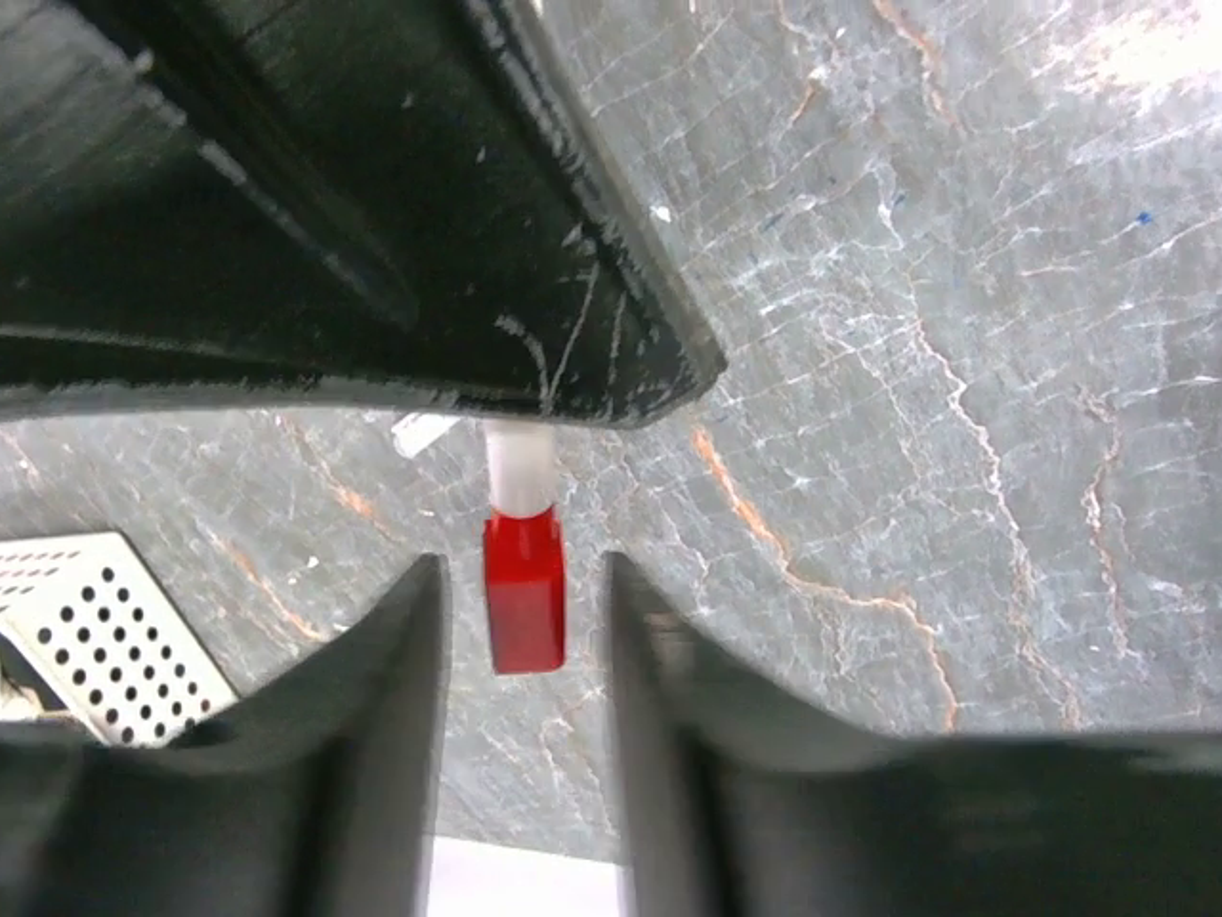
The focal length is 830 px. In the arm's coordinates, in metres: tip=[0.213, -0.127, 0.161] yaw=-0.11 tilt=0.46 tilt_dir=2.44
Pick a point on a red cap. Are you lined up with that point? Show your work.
Red cap: at (524, 558)
Going straight down, the gripper lands at: (704, 257)
Offset right in the picture ≈ 0.010 m, ignoring height (the point only appears left of the landing spot because of the viewpoint)
Offset up in the picture ≈ 0.024 m, ignoring height (the point only appears below the landing spot because of the viewpoint)
Picture right, in the arm's axes = (cos(yaw), sin(yaw)) = (cos(-0.11), sin(-0.11)) = (0.994, -0.110)
Picture up, in the arm's axes = (-sin(yaw), cos(yaw)) = (0.110, 0.994)
Move = offset right · picture right + offset up · picture up = 0.010 · (0.994, -0.110) + 0.024 · (0.110, 0.994) = (0.013, 0.023) m
Target = tip + move = (0.213, -0.127) + (0.013, 0.023) = (0.226, -0.104) m
Length of the move = √(0.013² + 0.023²) = 0.026 m
Lined up (within 0.02 m)? 0.026 ≥ 0.02, so no
